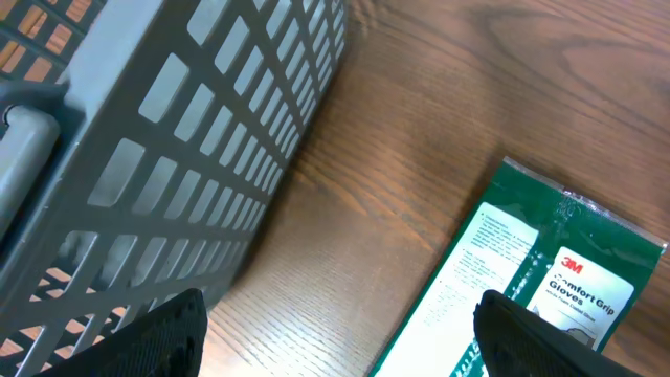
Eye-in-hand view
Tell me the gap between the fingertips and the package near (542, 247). 25.1 centimetres in a straight line.
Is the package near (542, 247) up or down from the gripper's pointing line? Shift down.
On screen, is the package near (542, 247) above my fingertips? Yes.
